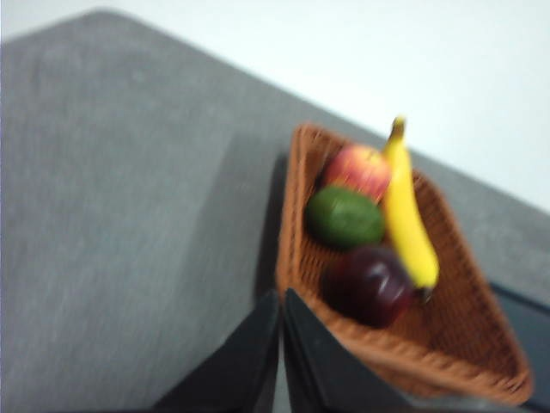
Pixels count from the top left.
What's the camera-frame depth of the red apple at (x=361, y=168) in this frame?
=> The camera is 39.5 centimetres from the red apple at (x=361, y=168).
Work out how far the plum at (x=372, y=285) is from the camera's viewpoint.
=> Estimated at 27.9 centimetres.
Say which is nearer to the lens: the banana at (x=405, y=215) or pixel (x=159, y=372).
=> Pixel (x=159, y=372) is closer.
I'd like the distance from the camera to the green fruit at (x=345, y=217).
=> Its depth is about 34.6 centimetres.
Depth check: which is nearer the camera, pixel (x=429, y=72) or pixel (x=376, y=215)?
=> Looks like pixel (x=376, y=215).
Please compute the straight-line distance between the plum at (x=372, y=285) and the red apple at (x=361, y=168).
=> roughly 15.1 centimetres
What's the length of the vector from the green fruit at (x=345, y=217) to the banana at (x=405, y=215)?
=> It's about 9.1 centimetres.
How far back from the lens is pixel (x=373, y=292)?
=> About 27.7 centimetres from the camera.
